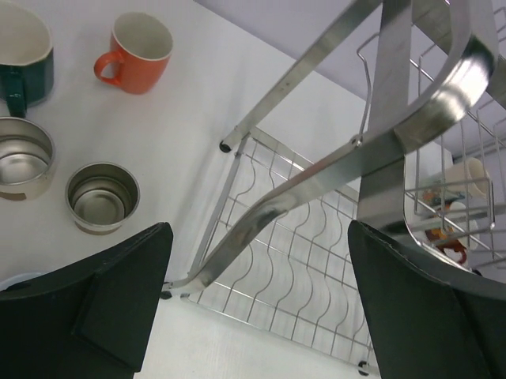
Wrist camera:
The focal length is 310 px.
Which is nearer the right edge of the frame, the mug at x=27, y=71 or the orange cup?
The orange cup
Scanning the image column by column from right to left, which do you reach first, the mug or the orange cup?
The orange cup
